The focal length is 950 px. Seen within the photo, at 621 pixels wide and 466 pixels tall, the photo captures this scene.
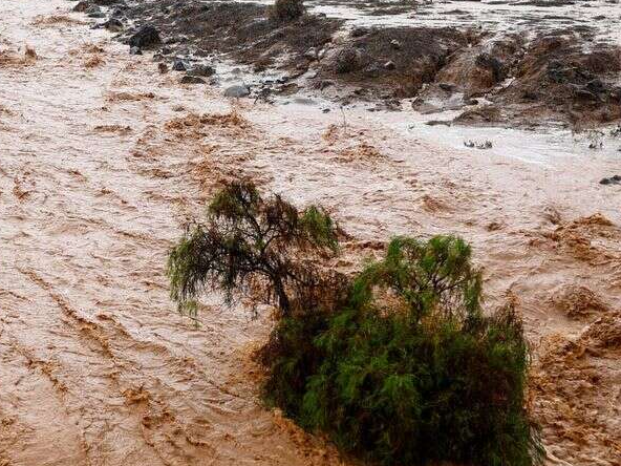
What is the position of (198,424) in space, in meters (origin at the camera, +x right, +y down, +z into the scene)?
(-0.72, 1.23, 6.04)

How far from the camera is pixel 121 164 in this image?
1195 centimetres

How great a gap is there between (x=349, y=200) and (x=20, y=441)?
19.4 ft

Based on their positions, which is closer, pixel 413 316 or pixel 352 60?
pixel 413 316

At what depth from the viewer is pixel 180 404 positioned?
20.5 ft

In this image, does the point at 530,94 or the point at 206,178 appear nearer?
the point at 206,178

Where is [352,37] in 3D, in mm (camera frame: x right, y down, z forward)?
(705, -3559, 18024)

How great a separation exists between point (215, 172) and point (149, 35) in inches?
407

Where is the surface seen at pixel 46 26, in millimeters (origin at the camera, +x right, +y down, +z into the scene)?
(-6831, -5350, 24220)

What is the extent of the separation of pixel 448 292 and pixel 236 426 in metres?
1.58

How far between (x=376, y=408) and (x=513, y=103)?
32.7 ft

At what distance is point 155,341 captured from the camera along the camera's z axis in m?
7.15

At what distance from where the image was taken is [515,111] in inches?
569

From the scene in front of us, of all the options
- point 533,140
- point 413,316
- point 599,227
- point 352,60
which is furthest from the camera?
point 352,60

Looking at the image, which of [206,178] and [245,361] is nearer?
[245,361]

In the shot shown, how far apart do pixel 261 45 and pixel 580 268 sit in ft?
36.8

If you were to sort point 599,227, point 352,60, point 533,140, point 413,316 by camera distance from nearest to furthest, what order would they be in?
point 413,316, point 599,227, point 533,140, point 352,60

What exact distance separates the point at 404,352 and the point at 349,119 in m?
8.96

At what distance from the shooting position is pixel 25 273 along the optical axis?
833cm

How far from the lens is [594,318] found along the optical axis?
26.4 feet

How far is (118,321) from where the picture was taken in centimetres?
746

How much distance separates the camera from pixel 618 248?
31.5 ft

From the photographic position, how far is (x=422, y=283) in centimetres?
608
